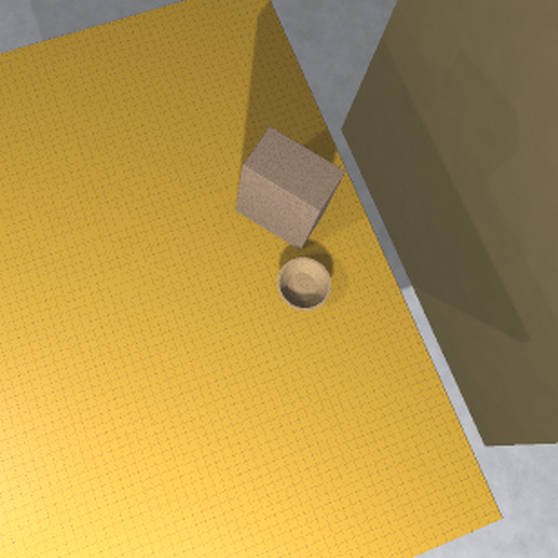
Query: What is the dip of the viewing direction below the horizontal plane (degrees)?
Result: 75°
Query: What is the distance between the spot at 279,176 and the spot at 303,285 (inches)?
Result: 9.0 inches
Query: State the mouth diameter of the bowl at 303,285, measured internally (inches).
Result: 3.1 inches
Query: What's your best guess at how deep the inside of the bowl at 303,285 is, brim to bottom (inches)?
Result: 0.9 inches
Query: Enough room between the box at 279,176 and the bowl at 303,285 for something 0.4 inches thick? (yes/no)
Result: yes
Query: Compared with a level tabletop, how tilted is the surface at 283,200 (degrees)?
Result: 89°
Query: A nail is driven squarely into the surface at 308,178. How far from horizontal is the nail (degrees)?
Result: 90°
